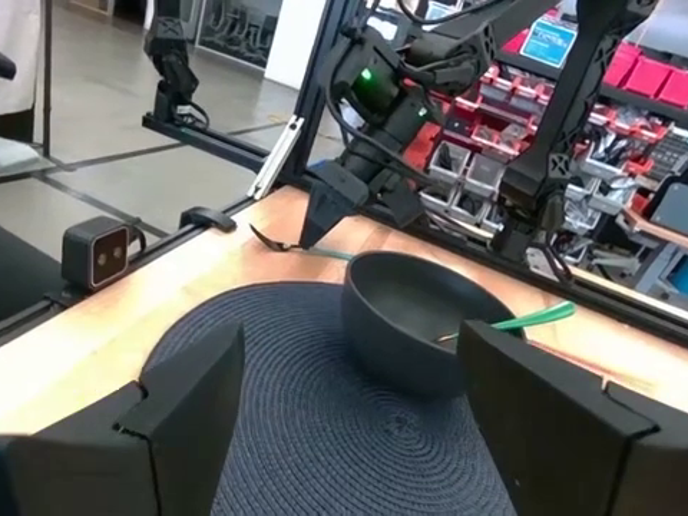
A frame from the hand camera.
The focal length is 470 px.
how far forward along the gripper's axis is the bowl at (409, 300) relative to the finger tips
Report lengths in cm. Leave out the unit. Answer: 30.2
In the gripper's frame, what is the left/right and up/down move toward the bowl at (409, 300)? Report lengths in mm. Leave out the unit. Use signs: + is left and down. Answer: (-88, 132)
